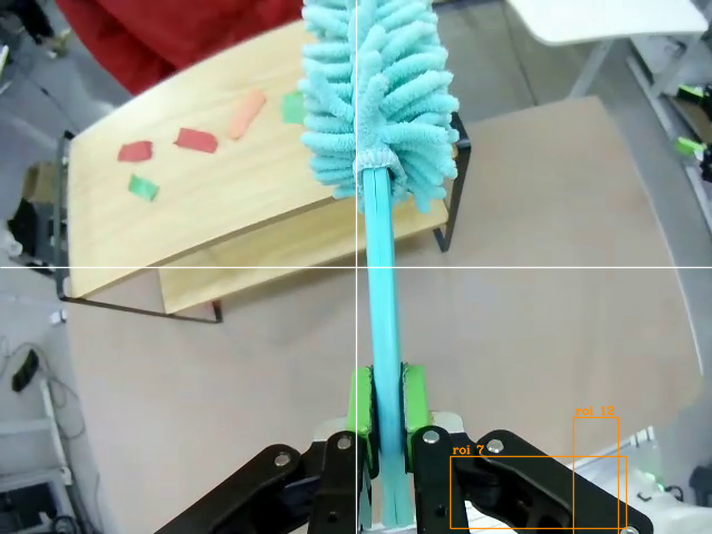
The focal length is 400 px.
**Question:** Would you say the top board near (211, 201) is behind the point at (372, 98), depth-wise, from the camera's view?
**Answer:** Yes.

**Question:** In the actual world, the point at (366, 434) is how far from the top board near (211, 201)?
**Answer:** That's roughly 27.3 centimeters.

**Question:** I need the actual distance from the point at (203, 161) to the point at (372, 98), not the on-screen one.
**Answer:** Roughly 25.9 centimeters.

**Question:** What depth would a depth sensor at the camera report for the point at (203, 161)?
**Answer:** Its depth is about 33.4 centimeters.

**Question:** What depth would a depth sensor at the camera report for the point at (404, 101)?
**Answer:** Its depth is about 13.1 centimeters.

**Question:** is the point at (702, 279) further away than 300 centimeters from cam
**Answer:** No.

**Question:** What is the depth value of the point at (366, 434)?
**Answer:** Estimated at 11.1 centimeters.

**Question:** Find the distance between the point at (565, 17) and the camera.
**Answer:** Looks like 68.0 centimeters.

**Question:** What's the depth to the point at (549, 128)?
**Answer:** The depth is 64.2 centimeters.

